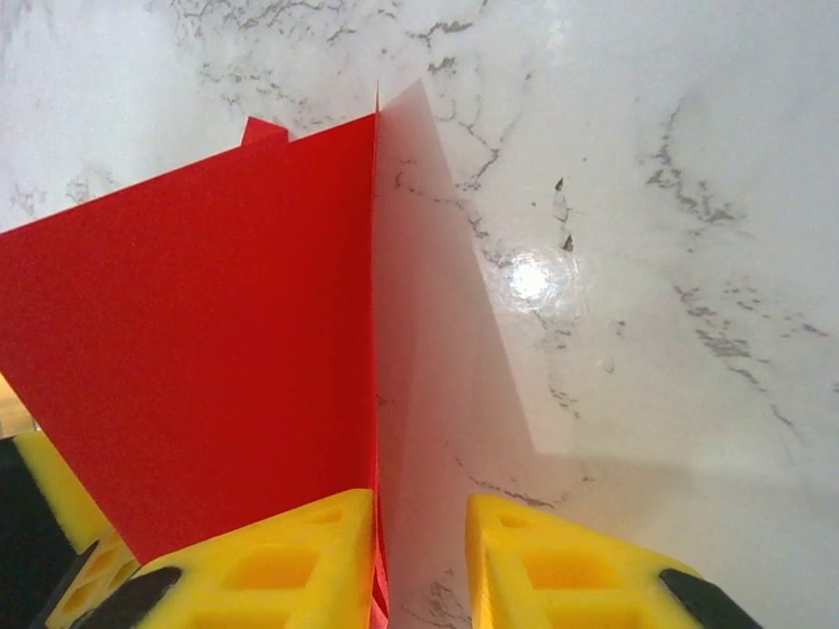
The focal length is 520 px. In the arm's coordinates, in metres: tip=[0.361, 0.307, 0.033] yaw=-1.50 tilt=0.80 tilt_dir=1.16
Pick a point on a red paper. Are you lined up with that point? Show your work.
Red paper: pixel (198, 368)
Spot straight below the gripper: (483, 487)
Error right in the picture ≈ -0.064 m
Error up in the picture ≈ 0.021 m
Picture right, in the arm's axes = (cos(yaw), sin(yaw)) = (cos(-1.50), sin(-1.50)) = (0.071, -0.997)
Picture up, in the arm's axes = (-sin(yaw), cos(yaw)) = (0.997, 0.071)
Move = error right * picture right + error up * picture up = -0.064 * (0.071, -0.997) + 0.021 * (0.997, 0.071) = (0.016, 0.065) m
New position = tip + move = (0.361, 0.307) + (0.016, 0.065) = (0.377, 0.372) m
Length of the move = sqrt(0.016^2 + 0.065^2) = 0.067 m
Lined up (within 0.02 m)? 0.067 >= 0.02, so no
